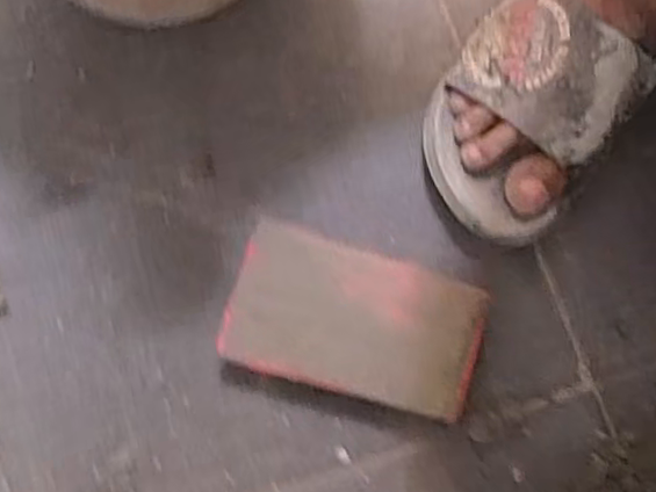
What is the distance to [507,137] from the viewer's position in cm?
46.0

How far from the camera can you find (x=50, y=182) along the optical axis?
1.618ft

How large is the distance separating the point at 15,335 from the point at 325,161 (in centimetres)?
23.3

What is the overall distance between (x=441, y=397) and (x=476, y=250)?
10.4 centimetres

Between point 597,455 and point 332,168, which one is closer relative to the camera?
point 597,455

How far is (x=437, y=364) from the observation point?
17.37 inches

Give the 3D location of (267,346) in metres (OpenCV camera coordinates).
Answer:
(-0.037, 0.061, 0.445)

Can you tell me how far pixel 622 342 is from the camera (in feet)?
1.542

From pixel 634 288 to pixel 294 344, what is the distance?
0.224 metres

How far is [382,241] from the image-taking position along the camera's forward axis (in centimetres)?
48.6

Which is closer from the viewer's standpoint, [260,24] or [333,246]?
[333,246]

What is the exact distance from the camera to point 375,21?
52.1 cm

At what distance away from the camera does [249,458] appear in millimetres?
460

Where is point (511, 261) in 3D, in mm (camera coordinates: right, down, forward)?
(121, 10, 482)

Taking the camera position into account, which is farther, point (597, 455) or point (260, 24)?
point (260, 24)

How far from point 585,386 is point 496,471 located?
0.079m

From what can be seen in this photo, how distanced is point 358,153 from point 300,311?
12.0cm

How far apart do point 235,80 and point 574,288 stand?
274 millimetres

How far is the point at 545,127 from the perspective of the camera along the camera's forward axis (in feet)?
1.485

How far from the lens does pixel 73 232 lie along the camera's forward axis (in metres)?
0.488

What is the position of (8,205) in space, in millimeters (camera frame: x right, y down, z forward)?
(-213, -27, 487)
